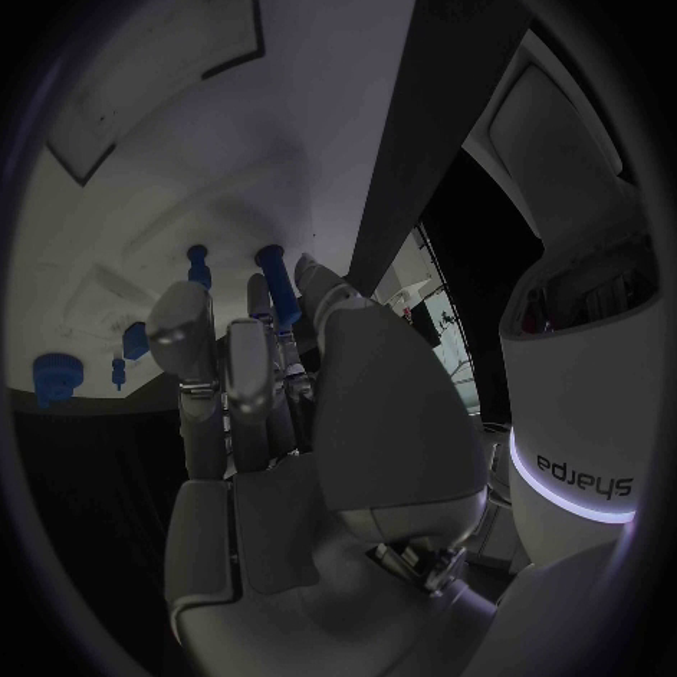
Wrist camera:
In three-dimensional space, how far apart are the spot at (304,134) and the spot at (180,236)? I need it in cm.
7.5cm.
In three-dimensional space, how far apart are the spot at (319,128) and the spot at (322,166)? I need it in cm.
2.1cm.
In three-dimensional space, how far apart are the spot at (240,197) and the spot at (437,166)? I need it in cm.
16.1cm.
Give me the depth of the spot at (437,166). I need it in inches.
5.2in.
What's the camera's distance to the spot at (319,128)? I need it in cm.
7.1cm.
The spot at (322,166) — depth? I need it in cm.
9.2cm.
